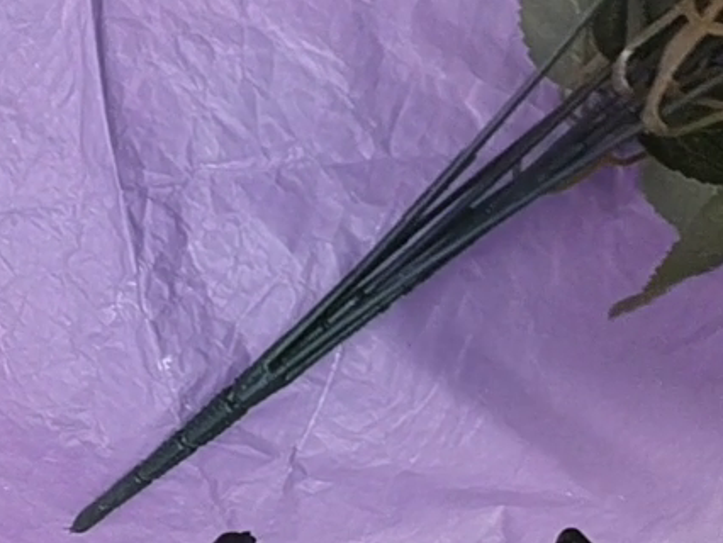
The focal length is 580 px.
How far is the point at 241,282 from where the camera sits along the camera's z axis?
14.9 centimetres

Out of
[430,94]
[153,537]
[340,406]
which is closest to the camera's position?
[430,94]

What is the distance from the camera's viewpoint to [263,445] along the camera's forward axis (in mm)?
161

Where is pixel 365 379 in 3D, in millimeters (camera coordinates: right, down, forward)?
(1, 29, 152)

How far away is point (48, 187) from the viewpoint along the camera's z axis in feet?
0.481

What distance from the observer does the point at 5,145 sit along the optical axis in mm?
144

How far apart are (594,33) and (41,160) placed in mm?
144

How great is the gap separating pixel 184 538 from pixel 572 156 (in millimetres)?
168

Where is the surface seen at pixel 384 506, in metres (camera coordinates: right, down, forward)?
(0.006, 0.070, 0.162)

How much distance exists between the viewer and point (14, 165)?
0.146m

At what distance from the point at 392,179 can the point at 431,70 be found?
0.028 meters

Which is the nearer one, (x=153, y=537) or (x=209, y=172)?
(x=209, y=172)

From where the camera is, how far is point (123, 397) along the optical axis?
162 mm

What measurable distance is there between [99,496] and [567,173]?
0.178 m

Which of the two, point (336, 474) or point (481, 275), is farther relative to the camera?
point (336, 474)

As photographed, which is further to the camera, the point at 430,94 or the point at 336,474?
the point at 336,474

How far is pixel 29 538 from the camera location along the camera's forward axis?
189mm

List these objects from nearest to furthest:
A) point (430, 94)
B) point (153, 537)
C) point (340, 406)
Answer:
1. point (430, 94)
2. point (340, 406)
3. point (153, 537)

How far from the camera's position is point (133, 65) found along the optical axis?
0.135 meters

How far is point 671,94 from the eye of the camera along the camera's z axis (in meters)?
0.090

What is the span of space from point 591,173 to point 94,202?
0.130 m

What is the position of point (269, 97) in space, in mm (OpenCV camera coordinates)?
(-23, -42, 136)

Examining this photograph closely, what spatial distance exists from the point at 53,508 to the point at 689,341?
22.0 cm
